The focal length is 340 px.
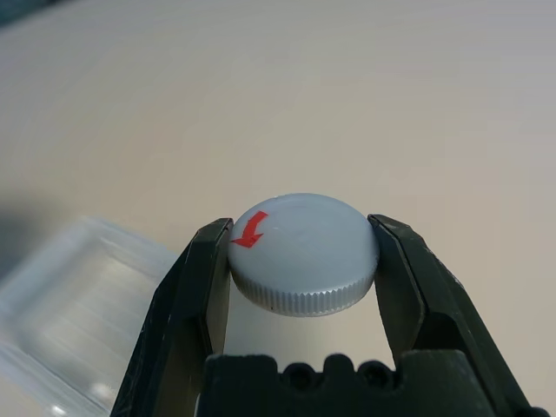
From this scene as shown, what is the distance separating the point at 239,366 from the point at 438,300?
0.165 ft

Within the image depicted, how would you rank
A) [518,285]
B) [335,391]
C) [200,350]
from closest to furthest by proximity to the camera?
[335,391]
[200,350]
[518,285]

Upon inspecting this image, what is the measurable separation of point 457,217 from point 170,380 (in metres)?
0.270

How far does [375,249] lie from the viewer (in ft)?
0.377

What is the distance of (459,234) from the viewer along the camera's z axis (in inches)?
10.49

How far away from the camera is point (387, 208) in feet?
0.955

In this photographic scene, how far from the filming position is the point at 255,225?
0.122m

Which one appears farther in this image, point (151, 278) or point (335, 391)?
point (151, 278)

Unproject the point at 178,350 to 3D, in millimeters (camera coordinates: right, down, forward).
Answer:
(-20, 31, 74)

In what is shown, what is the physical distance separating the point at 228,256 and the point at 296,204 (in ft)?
0.112

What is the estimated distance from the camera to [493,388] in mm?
64

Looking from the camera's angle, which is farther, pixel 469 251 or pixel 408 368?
pixel 469 251

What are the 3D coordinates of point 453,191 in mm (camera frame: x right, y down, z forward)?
(157, -14, 295)

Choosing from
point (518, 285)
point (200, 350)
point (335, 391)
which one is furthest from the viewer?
point (518, 285)

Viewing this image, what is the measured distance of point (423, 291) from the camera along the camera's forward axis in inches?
3.34

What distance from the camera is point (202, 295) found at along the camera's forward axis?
83 mm

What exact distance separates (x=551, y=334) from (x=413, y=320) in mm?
192

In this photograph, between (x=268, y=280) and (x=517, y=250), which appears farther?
(x=517, y=250)

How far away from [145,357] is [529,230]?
11.60 inches

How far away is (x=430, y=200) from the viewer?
0.292 m

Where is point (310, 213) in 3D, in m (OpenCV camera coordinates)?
(0.014, 0.002, 0.126)

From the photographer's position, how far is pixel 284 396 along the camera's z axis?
58 mm
